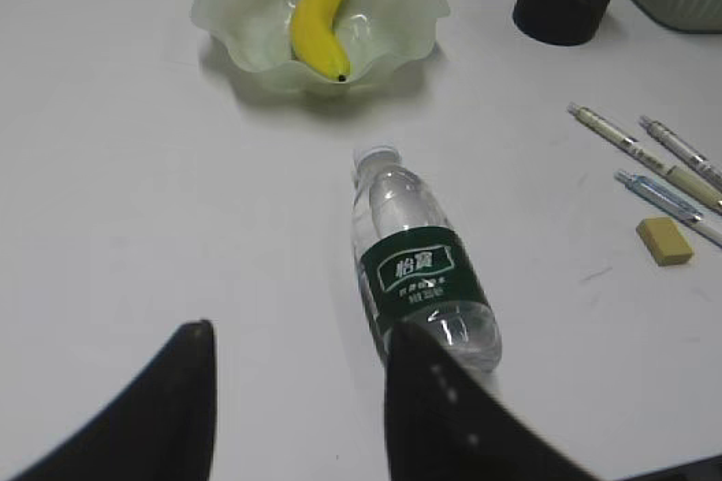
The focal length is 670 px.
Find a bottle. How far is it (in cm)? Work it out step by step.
Position in the image: (421, 276)
Endpoints: (358, 288), (466, 252)
Apparent span = sqrt((466 - 358)^2 + (288 - 252)^2) = 114 px
True span: about 6.8 cm
Distance from the camera = focal length * true span / apparent span = 670 * 6.8 / 114 = 40.0 cm
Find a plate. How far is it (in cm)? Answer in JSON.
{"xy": [245, 23], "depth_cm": 60.4}
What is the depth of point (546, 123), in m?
0.547
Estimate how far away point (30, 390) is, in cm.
37.2
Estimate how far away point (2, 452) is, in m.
0.348
